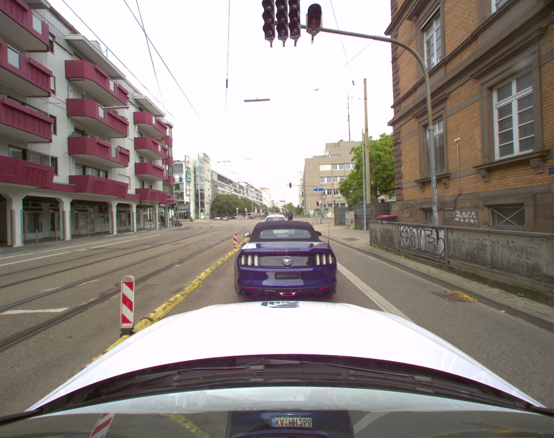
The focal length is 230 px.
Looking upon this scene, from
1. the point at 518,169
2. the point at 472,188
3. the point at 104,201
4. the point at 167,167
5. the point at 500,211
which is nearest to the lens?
the point at 518,169

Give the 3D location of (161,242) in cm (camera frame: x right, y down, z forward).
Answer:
(-719, 141, 1442)

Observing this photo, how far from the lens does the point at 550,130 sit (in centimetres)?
559

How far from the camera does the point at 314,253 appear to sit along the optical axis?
3758 mm

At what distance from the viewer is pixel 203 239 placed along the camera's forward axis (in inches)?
590

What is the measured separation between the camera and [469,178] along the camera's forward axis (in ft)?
26.0

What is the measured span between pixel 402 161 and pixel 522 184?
5806 mm

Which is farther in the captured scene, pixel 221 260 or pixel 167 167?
pixel 167 167

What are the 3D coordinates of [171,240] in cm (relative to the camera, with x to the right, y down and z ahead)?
(-696, 135, 1526)

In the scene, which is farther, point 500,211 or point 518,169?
point 500,211

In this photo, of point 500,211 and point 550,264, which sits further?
point 500,211

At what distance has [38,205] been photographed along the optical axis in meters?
18.8

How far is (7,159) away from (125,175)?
12.0m

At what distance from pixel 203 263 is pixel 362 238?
8296 millimetres

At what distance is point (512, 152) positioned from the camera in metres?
6.67

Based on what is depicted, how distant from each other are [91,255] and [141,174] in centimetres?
1764

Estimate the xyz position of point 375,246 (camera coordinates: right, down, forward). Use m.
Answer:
(3.84, 1.05, 9.05)

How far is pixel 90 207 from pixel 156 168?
7507 millimetres

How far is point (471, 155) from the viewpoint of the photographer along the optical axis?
780 centimetres

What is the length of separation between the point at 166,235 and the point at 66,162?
27.9 ft

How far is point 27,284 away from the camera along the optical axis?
5563mm

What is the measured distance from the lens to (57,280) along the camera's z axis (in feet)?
19.3

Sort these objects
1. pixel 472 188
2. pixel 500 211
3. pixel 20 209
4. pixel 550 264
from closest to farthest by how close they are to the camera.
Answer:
1. pixel 550 264
2. pixel 500 211
3. pixel 472 188
4. pixel 20 209
